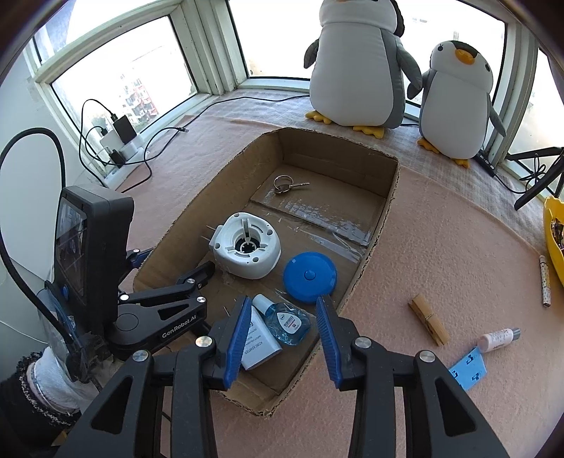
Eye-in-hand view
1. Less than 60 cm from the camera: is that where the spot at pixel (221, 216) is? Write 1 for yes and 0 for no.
1
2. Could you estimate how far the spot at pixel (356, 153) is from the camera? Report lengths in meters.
About 0.221 m.
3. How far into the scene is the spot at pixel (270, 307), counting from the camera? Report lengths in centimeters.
It's about 18.3 cm away.
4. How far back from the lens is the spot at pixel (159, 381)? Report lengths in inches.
Around 2.4 in.
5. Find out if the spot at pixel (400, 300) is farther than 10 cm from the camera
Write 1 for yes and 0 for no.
1
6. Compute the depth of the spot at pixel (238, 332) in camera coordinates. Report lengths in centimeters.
Looks like 8.7 cm.
